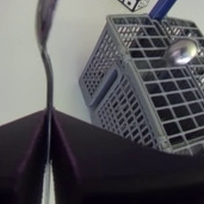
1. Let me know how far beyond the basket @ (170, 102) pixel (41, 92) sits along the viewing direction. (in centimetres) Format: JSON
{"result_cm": 8.5}
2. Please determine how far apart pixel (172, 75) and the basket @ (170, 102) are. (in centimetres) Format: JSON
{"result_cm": 2.9}
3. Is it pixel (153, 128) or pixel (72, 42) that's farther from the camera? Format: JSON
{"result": "pixel (72, 42)"}
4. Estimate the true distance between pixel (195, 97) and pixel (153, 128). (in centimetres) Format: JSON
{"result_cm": 6.9}
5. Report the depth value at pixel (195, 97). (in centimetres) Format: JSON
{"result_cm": 27.2}
